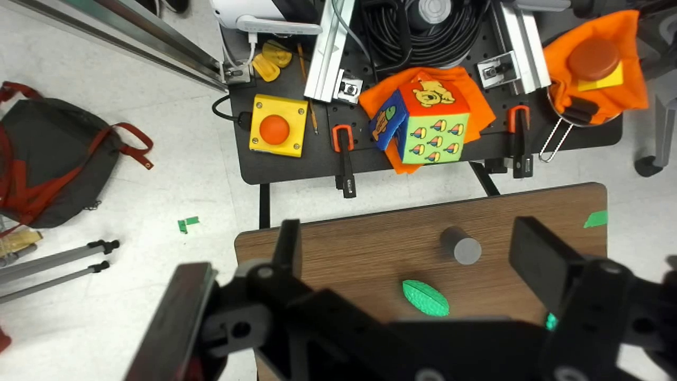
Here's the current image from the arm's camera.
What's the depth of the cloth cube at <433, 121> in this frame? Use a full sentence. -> The distance from the camera to the cloth cube at <433, 121> is 48.4 centimeters.
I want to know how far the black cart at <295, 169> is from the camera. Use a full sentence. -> The depth of the black cart at <295, 169> is 61.2 centimeters.
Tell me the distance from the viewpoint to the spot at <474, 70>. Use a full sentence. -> Looking through the camera, the spot at <474, 70> is about 58.5 centimeters away.
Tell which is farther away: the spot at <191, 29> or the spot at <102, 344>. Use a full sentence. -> Given the spot at <191, 29> and the spot at <102, 344>, the farther one from the lens is the spot at <102, 344>.
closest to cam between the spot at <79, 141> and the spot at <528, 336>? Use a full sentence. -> Of the spot at <79, 141> and the spot at <528, 336>, the one in front from the camera's view is the spot at <528, 336>.
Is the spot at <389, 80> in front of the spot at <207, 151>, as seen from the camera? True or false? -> True.
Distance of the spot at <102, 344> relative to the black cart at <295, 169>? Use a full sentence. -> The real-world distance between the black cart at <295, 169> and the spot at <102, 344> is approximately 122.9 centimeters.
